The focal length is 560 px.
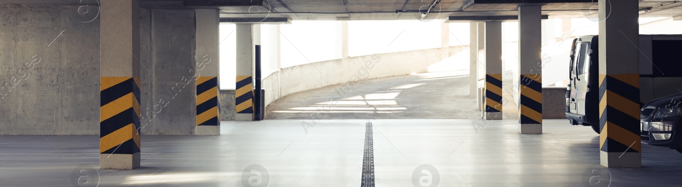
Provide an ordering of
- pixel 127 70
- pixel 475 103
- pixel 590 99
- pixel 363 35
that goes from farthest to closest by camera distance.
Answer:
pixel 363 35, pixel 475 103, pixel 590 99, pixel 127 70

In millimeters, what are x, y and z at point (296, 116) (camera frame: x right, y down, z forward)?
(-1214, 639, 15172)

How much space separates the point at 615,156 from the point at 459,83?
16.7m

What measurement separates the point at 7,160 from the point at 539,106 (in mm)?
8887

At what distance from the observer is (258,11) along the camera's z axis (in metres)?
11.8

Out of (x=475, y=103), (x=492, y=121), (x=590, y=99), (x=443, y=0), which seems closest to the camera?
(x=590, y=99)

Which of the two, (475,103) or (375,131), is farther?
(475,103)

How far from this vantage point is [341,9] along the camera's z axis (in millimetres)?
12164

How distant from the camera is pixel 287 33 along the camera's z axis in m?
23.5

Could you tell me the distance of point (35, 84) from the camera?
1028cm

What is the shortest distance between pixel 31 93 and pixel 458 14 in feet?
29.6

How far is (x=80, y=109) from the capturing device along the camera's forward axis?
1036 cm

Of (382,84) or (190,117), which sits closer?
(190,117)

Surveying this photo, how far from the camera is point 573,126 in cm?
1198

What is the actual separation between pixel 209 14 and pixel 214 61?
35.2 inches

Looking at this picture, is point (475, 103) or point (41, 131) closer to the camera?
point (41, 131)

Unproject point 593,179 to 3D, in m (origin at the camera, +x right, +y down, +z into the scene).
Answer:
(2.45, 0.84, 5.40)

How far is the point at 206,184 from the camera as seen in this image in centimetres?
520

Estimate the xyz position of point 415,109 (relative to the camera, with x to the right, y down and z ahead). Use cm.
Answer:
(223, 47, 1669)

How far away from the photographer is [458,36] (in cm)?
3291

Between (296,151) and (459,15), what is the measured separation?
6.84 m

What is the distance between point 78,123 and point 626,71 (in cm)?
913

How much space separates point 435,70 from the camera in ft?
102
